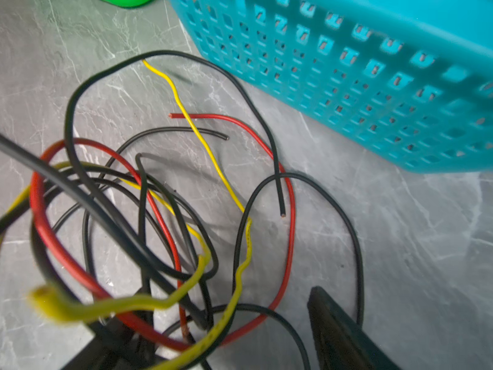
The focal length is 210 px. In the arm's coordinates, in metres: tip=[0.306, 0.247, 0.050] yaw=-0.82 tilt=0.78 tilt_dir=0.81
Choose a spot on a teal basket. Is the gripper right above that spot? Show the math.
Teal basket: pixel (416, 75)
Spot straight below the gripper: (238, 287)
Gap right in the picture ≈ 0.069 m
Gap up in the picture ≈ 0.077 m
Picture right, in the arm's axes = (cos(yaw), sin(yaw)) = (cos(-0.82), sin(-0.82)) = (0.682, -0.731)
Picture up, in the arm's axes = (-sin(yaw), cos(yaw)) = (0.731, 0.682)
Move = gap right × picture right + gap up × picture up = 0.069 × (0.682, -0.731) + 0.077 × (0.731, 0.682) = (0.103, 0.002) m
Target = tip + move = (0.306, 0.247) + (0.103, 0.002) = (0.409, 0.249) m
Length of the move = √(0.103² + 0.002²) = 0.103 m
Lined up (within 0.02 m)? 0.103 ≥ 0.02, so no
